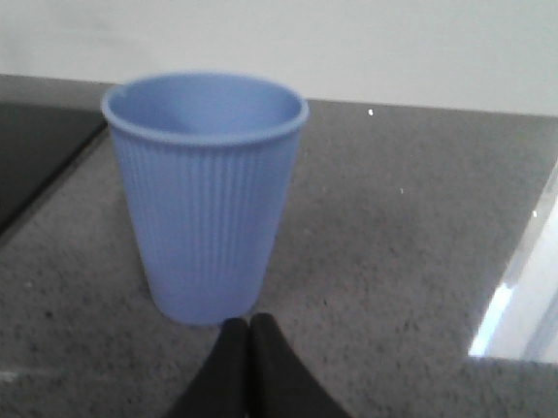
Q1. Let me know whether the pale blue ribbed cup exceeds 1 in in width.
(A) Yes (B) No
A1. (A) Yes

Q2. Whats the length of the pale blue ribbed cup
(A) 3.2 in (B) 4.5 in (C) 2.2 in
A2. (B) 4.5 in

